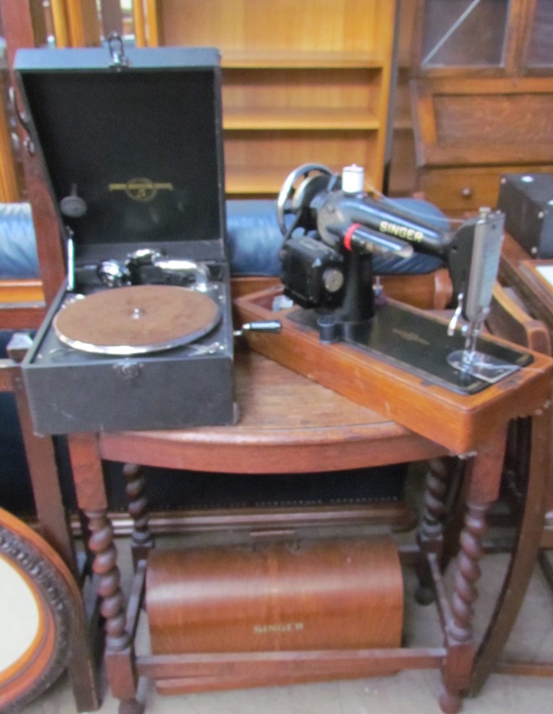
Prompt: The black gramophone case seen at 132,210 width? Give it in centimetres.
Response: about 23.4 centimetres

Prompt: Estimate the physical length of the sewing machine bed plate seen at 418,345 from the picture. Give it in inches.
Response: about 13.4 inches

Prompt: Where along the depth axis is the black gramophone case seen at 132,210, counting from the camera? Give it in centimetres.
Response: about 158.3 centimetres

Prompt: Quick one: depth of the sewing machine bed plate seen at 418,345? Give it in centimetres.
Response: about 141.0 centimetres

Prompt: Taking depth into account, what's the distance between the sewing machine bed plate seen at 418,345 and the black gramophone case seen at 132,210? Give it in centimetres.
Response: about 50.6 centimetres

